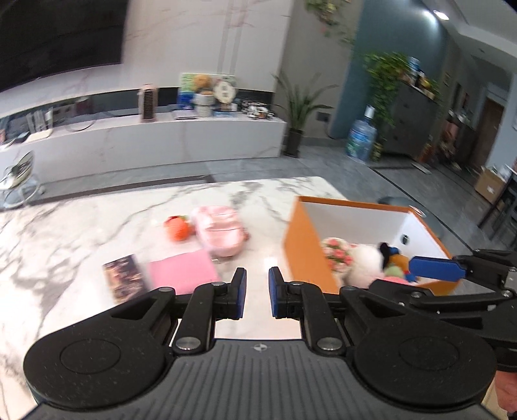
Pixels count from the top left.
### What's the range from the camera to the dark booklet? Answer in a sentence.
The dark booklet is at a depth of 31.5 cm.

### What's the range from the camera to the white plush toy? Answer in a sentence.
The white plush toy is at a depth of 37.2 cm.

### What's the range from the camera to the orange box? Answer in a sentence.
The orange box is at a depth of 37.7 cm.

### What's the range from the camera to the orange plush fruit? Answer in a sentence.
The orange plush fruit is at a depth of 41.8 cm.

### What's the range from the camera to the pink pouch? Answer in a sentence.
The pink pouch is at a depth of 42.1 cm.

